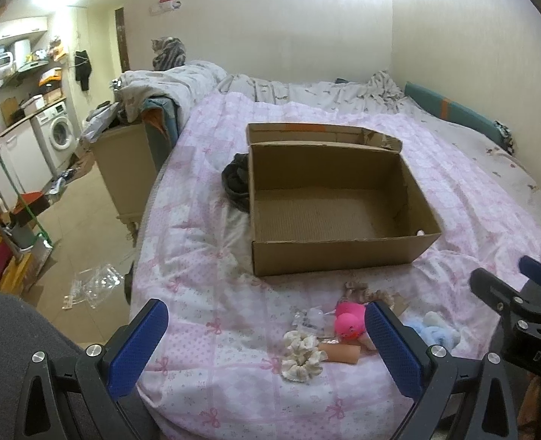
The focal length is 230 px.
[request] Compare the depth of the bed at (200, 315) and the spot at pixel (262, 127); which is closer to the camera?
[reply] the bed at (200, 315)
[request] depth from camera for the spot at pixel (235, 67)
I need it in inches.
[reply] 57.6 inches
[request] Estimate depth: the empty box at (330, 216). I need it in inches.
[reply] 16.4 inches
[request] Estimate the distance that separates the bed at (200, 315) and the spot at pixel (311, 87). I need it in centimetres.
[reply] 142.3 centimetres
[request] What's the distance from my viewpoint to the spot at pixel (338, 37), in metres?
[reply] 1.359 metres
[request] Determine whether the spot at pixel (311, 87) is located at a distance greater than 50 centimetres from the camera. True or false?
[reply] true
